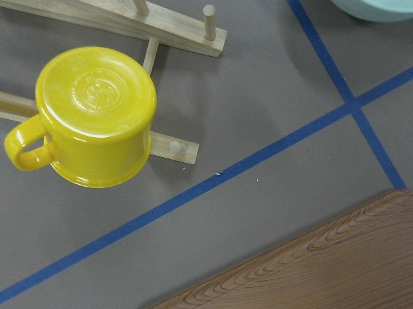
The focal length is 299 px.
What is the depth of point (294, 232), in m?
0.27
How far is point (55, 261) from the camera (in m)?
0.27
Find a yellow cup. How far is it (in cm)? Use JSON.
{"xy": [96, 116], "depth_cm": 16.5}
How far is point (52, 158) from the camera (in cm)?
19.6
